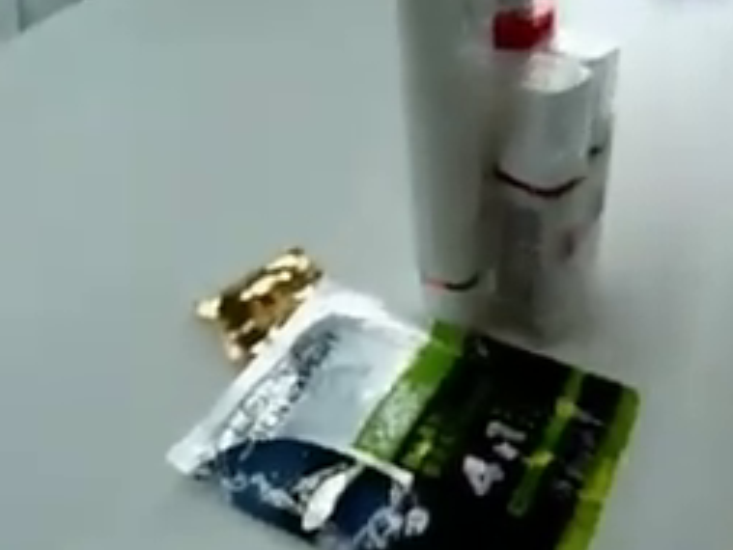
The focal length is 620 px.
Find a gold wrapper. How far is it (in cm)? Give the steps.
Position in the image: (250, 308)
Opposite edges: (222, 332), (315, 263)
Size in pixels = √((315 - 222)² + (332 - 263)²) = 116 px
Real size ≈ 6.0 cm
Distance = focal length · real size / size in pixels = 620 · 6.0 / 116 = 32.1 cm
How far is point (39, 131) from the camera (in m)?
0.498
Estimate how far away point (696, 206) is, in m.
0.327
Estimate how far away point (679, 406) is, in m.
0.237
